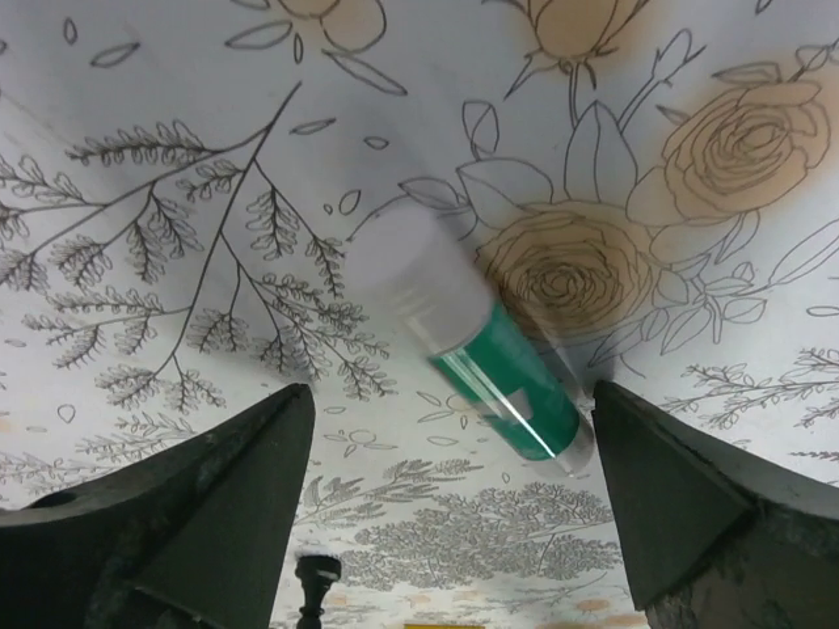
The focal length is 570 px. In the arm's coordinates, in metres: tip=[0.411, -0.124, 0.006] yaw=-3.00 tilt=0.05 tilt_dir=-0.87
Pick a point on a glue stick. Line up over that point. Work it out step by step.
Glue stick: pixel (409, 267)
Where the gripper would land: (452, 387)
Gap right in the picture ≈ -0.007 m
Gap up in the picture ≈ 0.053 m
Picture right, in the arm's axes = (cos(yaw), sin(yaw)) = (cos(-3.00), sin(-3.00)) = (-0.990, -0.141)
Picture up, in the arm's axes = (-sin(yaw), cos(yaw)) = (0.141, -0.990)
Move = gap right × picture right + gap up × picture up = -0.007 × (-0.990, -0.141) + 0.053 × (0.141, -0.990) = (0.014, -0.051) m
Goal = tip + move = (0.411, -0.124) + (0.014, -0.051) = (0.425, -0.175) m
Distance to move = √(0.014² + (-0.051)²) = 0.053 m
Lined up before moving (within 0.02 m)? 0.053 ≥ 0.02, so no
